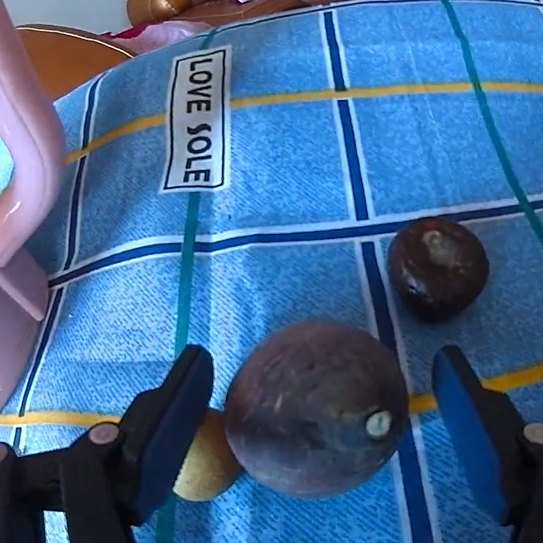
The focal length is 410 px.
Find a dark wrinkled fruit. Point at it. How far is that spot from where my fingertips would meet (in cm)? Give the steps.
Where the fingertips would meet: at (321, 355), depth ≈ 13.1 cm
Dark wrinkled fruit: at (439, 264), depth ≈ 13.5 cm
Ahead = object depth − fingertip depth = 13.5 − 13.1 = 0.4 cm
Right of the fingertips ≈ 4.0 cm
Down from the fingertips ≈ -3.0 cm
Total distance = √(ahead² + right² + down²) = √(0.4² + 4.0² + (-3.0)²) = 5.0 cm
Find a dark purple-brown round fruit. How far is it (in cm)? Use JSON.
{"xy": [317, 404], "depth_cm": 8.5}
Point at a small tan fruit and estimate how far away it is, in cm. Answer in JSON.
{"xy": [210, 470], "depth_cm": 10.0}
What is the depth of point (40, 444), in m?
0.12
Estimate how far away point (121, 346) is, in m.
0.15
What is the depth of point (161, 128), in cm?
20.2
